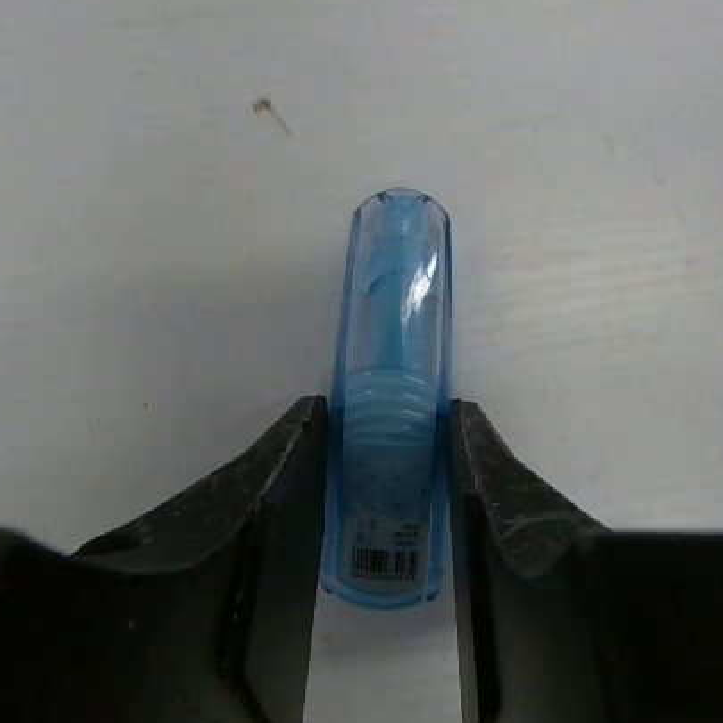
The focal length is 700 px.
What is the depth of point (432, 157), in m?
0.151
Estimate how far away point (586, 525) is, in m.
0.082
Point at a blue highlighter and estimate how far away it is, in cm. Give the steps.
Pixel: (386, 484)
Edges: (380, 608), (404, 189)
Size in pixels = √((404 - 380)² + (608 - 189)²) = 420 px
True size ≈ 8.4 cm
Depth = focal length × true size / size in pixels = 700 × 8.4 / 420 = 14.0 cm
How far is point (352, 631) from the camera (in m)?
0.152
